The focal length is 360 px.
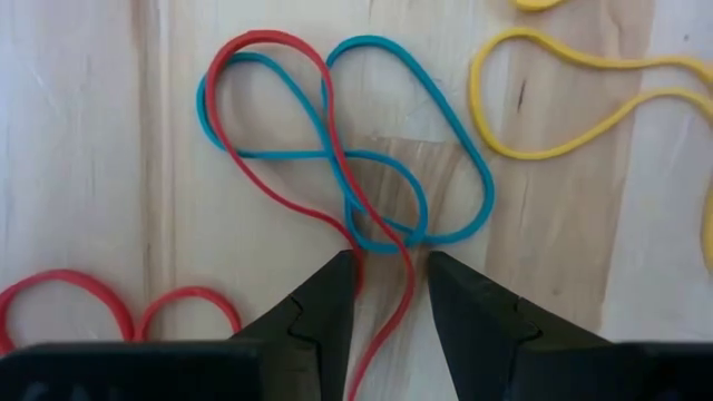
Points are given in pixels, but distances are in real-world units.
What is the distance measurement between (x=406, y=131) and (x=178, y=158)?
6.2 cm

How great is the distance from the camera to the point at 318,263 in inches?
4.10

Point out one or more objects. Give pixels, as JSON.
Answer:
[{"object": "blue band", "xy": [458, 126]}]

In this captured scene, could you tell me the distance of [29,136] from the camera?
0.09 meters

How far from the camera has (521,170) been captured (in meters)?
0.11

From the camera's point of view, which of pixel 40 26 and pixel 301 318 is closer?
pixel 301 318

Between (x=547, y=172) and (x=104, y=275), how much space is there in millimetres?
130

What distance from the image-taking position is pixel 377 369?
0.365ft

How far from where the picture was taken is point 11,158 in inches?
3.60

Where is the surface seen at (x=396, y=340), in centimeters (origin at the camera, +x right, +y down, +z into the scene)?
(1.1, 4.2, 11.0)

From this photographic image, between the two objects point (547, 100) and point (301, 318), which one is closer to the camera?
point (301, 318)

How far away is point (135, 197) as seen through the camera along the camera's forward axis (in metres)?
0.10

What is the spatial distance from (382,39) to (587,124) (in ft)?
0.22

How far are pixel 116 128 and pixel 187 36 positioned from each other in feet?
0.10

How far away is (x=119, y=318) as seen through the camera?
0.10m

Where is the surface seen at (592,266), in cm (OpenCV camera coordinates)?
(7.4, 2.0, 11.4)

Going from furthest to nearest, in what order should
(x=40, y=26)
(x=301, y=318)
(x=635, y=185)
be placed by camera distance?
(x=635, y=185) > (x=40, y=26) > (x=301, y=318)

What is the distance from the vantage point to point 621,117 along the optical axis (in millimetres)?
107
